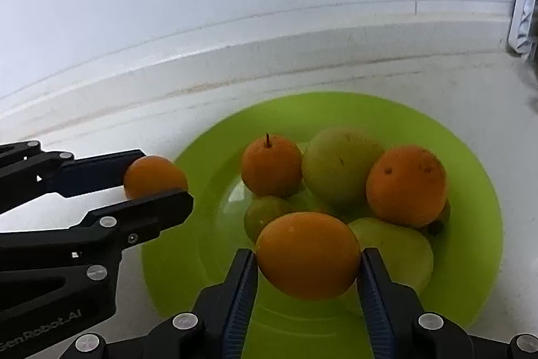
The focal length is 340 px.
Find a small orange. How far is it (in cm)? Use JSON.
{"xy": [306, 253], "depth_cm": 10.6}
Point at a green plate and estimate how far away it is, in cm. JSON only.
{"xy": [300, 347], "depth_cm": 14.4}
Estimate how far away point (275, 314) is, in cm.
16.3
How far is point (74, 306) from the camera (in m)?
0.075
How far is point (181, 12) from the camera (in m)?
0.288
